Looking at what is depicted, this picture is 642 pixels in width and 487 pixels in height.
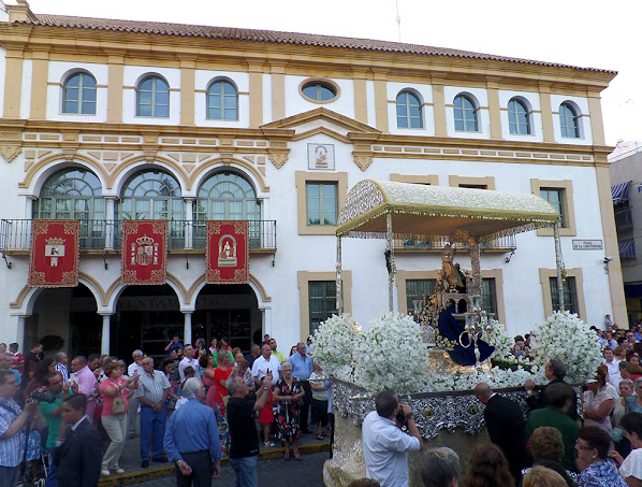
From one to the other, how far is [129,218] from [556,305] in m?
14.3

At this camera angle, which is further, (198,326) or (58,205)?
(198,326)

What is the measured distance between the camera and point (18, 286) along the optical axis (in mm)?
12872

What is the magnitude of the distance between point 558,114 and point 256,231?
11.5 metres

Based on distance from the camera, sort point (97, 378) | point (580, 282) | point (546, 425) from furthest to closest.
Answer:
point (580, 282), point (97, 378), point (546, 425)

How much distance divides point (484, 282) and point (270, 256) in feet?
23.4

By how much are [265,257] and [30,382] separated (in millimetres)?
8256

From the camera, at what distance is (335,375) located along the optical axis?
7.70 m

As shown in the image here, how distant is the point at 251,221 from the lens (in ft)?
47.6

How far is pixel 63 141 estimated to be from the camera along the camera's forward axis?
44.5 feet

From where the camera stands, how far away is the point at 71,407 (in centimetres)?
428

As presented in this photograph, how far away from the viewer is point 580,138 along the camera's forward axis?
16845mm

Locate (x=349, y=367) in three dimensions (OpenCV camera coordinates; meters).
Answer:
(0.46, 2.01, 7.59)

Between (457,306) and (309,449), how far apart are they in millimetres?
3662

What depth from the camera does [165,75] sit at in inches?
569

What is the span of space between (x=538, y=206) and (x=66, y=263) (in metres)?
11.9

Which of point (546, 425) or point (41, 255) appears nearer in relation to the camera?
point (546, 425)

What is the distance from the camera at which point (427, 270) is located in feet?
49.3

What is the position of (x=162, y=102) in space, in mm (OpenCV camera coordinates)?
(-4903, -4355, 14488)

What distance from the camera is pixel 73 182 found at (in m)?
14.1

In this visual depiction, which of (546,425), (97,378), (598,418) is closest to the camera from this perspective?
(546,425)

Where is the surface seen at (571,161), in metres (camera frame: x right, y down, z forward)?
(8.81, -2.87, 16.46)

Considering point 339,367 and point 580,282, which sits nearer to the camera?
point 339,367
